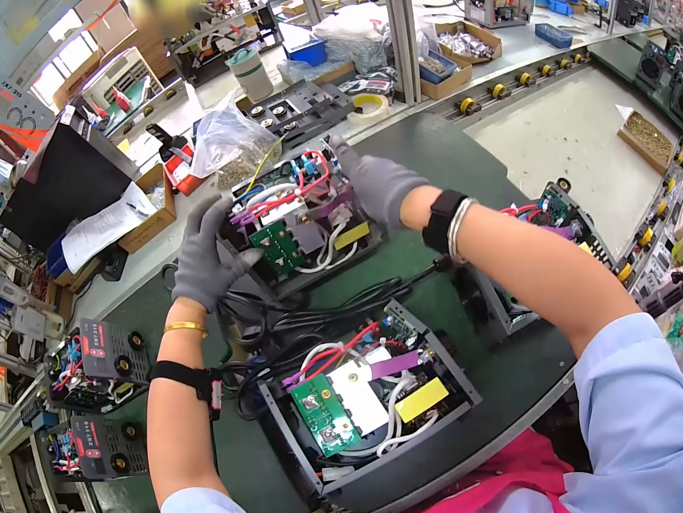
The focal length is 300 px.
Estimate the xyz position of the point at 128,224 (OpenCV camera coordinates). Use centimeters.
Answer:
(-54.5, -8.2, 62.3)

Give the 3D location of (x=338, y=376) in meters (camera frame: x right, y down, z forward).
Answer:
(-0.003, 0.140, 0.331)

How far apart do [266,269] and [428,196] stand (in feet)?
0.80

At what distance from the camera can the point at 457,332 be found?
16.17 inches

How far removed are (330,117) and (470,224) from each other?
51.5 cm

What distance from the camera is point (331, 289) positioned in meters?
0.48

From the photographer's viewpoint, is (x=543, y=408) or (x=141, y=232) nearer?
(x=543, y=408)

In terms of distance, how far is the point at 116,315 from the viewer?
0.56m

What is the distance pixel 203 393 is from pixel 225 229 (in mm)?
201

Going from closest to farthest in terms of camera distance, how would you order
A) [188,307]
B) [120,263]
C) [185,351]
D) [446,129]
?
[185,351] → [188,307] → [446,129] → [120,263]

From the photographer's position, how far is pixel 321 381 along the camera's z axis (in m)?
0.33

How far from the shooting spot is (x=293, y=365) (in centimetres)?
43.6

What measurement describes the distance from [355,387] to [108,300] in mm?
652

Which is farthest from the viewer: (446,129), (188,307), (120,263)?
(120,263)

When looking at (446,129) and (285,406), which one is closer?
(285,406)

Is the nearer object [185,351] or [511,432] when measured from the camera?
[185,351]

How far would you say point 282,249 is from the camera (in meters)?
0.41

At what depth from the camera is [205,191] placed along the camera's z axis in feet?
2.27

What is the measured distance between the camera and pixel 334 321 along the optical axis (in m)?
0.44

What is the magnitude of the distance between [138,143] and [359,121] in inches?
44.99

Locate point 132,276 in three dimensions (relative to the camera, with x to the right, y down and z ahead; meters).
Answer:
(-0.510, 0.051, 0.603)

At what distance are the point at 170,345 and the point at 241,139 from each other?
0.49 meters

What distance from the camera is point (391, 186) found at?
0.30m
